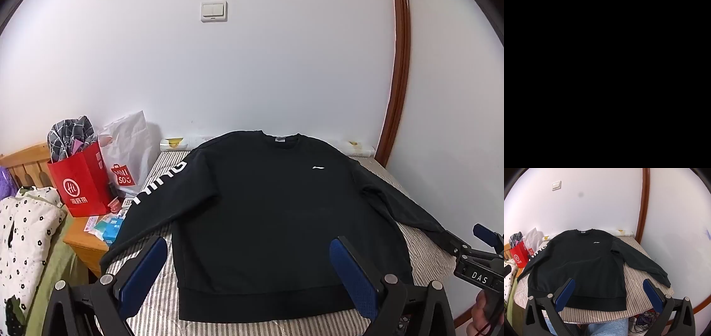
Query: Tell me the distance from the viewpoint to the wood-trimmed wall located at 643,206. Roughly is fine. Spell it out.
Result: Sixty-five centimetres
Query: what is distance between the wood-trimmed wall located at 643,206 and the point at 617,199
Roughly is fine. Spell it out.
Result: Twenty-eight centimetres
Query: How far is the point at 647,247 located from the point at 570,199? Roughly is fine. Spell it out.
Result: Eighty-nine centimetres
